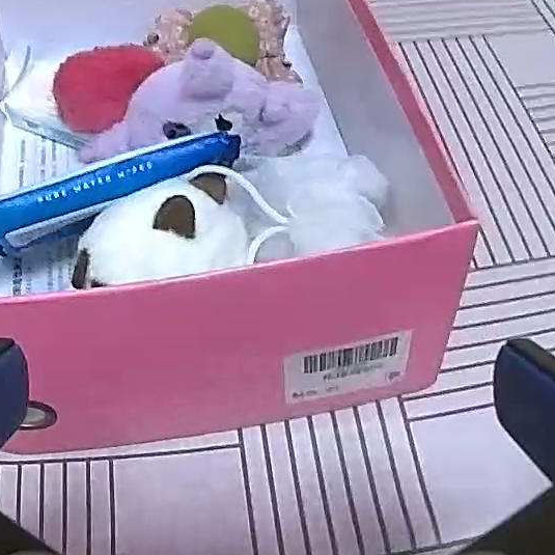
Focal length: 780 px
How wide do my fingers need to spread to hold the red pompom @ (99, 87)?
The red pompom @ (99, 87): about 5.5 centimetres.
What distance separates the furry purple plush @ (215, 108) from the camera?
About 36.2 centimetres.
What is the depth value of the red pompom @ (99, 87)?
The depth is 39.7 centimetres.
